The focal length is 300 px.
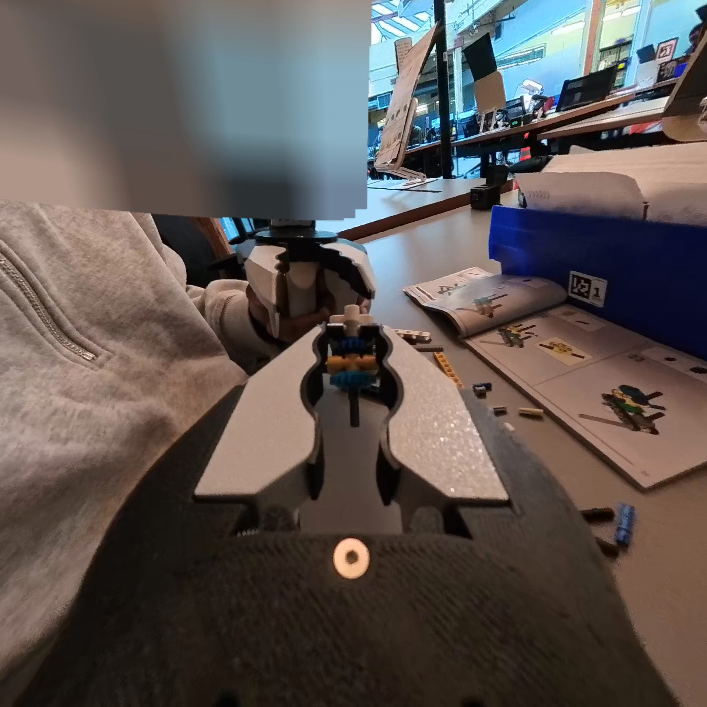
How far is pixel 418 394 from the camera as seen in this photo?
0.091 metres

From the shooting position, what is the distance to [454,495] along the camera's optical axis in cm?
6.3

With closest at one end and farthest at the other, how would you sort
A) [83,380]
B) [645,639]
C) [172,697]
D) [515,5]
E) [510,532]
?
1. [172,697]
2. [510,532]
3. [645,639]
4. [83,380]
5. [515,5]

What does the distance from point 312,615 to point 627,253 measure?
0.339 metres

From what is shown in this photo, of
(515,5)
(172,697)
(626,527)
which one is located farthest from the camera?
(515,5)

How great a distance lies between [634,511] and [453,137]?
18.091 ft

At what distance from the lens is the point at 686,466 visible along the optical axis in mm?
172

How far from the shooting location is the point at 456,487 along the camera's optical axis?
65 millimetres

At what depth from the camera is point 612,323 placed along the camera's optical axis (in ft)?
0.958

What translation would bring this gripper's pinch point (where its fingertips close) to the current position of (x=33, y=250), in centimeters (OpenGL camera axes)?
(-19.9, 4.9, -3.2)

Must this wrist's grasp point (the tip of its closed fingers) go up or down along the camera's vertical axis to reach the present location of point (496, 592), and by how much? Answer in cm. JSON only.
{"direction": "down", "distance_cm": 5.1}

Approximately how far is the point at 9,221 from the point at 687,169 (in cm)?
43.5

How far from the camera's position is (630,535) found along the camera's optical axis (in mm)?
152

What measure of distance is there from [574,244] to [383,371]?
0.998ft

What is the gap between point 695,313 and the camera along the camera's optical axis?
223 millimetres

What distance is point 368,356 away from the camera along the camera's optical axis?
137 millimetres

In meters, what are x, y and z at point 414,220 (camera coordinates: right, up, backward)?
(0.183, 0.400, -0.891)

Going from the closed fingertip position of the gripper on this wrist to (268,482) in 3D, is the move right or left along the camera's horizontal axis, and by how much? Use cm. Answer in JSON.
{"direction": "left", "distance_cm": 1.9}

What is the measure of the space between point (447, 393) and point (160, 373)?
0.245 m

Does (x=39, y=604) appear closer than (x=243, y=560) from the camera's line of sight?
No

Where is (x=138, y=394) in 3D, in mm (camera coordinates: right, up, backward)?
(-156, -30, -215)

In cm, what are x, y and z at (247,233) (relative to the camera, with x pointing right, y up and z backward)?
(-45.3, 51.2, -126.4)

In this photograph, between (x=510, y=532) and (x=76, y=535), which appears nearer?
(x=510, y=532)

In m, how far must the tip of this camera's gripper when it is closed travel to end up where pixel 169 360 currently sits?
0.196

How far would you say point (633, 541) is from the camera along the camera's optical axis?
15.4cm

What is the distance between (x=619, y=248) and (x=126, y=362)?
0.411m

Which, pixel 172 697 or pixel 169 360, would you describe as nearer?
pixel 172 697
